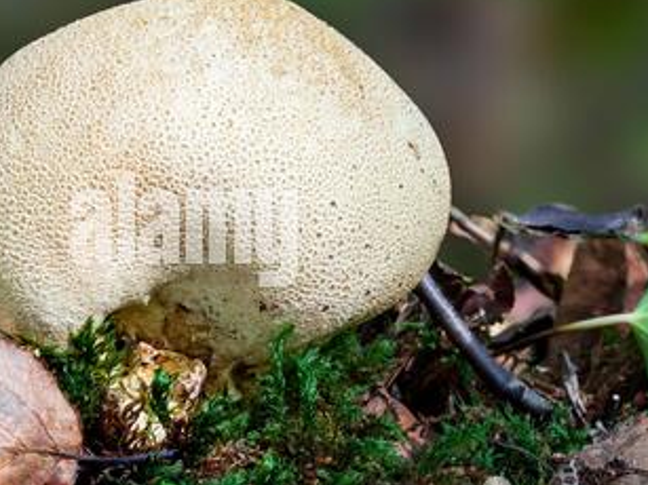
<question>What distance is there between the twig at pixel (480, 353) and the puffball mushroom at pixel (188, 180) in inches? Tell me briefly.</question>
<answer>Just about 2.8 in.</answer>
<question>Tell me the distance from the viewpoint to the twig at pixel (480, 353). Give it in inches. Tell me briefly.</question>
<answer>That's 13.4 in.</answer>
